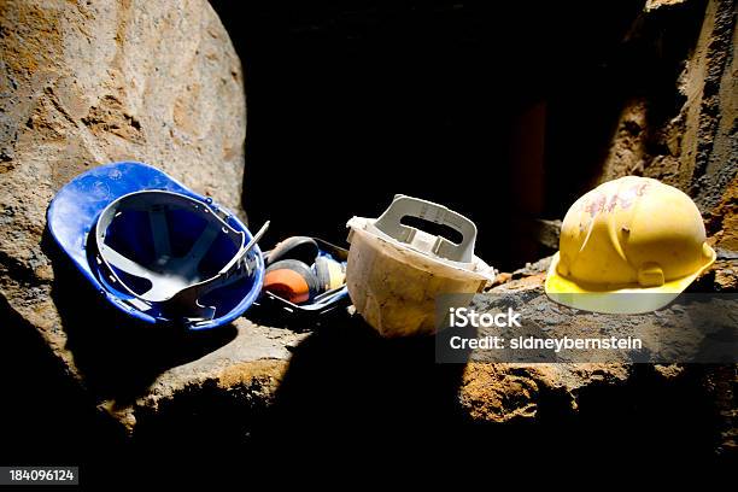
Compute the depth of the yellow hard hat near column 628, row 247 in camera coordinates.
Options: 97 centimeters | 61 centimeters
61 centimeters
Check whether the distance from the camera to the blue hard hat near column 156, row 246 exceeds 50 centimeters.
Options: Yes | No
Yes
Measure how far the blue helmet shell near column 122, row 183 and the yellow hard hat near column 628, row 247 are from each other.
Options: 34 centimeters | 123 centimeters | 233 centimeters | 64 centimeters
64 centimeters
What's the depth of the blue helmet shell in this frame?
Options: 64 centimeters | 108 centimeters | 38 centimeters
64 centimeters
